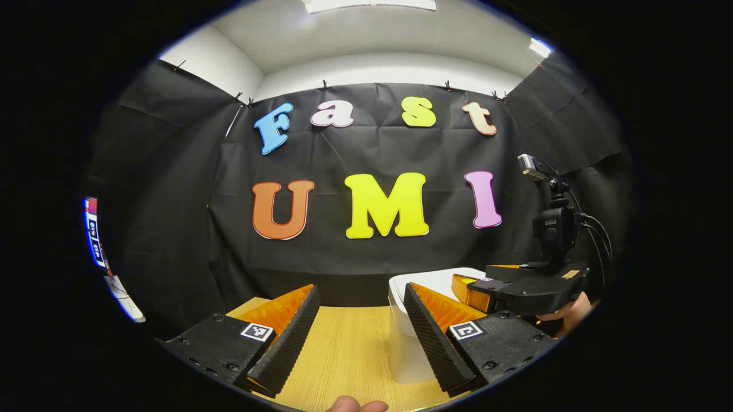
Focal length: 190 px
If I'm looking through this camera, how far away is point x=358, y=295? Roughly is fine. Along the camera's viewing axis, point x=358, y=295 is 65 centimetres out.
How far from the camera would you say point x=469, y=115 is? Roughly is fine. Point x=469, y=115 sits 77 centimetres from the camera.
Tell me how far into the scene point x=323, y=246 sits, measured from the camera. Roughly is fine. The estimated depth of point x=323, y=246 from the camera is 67 centimetres.
